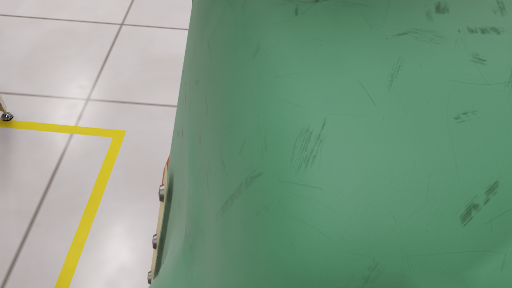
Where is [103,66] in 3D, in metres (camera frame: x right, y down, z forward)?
(-0.748, -0.380, 2.136)

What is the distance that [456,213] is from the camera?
81 mm

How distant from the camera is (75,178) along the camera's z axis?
168.9 centimetres

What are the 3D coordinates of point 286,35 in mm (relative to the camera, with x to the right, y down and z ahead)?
(7, -25, 99)

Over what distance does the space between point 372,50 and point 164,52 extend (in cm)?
224.3

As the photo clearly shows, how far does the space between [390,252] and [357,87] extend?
33 millimetres

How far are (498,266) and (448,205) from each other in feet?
0.050

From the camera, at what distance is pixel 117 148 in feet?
5.901

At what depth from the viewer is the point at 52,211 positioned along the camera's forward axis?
5.207 feet

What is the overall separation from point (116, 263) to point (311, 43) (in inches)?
59.67

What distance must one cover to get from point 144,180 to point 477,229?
169.2cm

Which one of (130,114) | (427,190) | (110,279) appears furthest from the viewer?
(130,114)

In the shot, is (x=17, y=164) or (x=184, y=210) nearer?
(x=184, y=210)

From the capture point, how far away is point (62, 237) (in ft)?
4.991

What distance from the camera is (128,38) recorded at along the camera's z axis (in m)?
2.296

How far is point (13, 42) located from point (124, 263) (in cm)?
143.0

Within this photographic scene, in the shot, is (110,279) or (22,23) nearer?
(110,279)

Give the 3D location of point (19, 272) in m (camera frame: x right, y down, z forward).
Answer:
(-0.777, 0.422, 1.430)

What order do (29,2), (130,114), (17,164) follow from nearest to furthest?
(17,164)
(130,114)
(29,2)

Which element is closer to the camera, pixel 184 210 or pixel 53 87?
pixel 184 210

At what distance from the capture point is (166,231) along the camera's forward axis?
0.769 ft

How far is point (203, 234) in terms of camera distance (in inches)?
5.17

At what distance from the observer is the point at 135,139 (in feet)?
6.025
